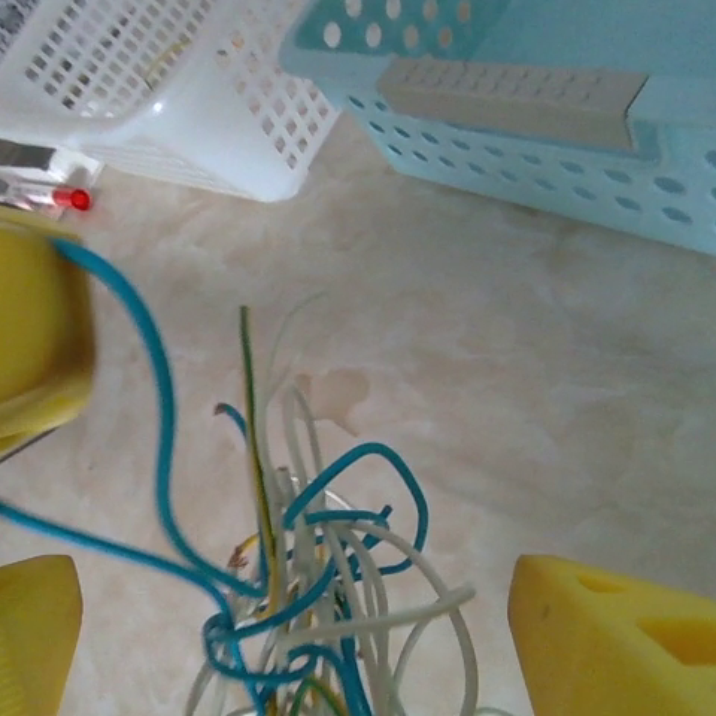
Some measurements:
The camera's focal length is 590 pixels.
Prompt: If a grasp were aimed at the exact centre of this view, on which side of the gripper would the blue basket located at 691,182 be, right or left?
Response: right

Prompt: If the goal is to get the blue basket located at 691,182 farther from the photo's vertical midline, should I tap its left or right side?
Response: left

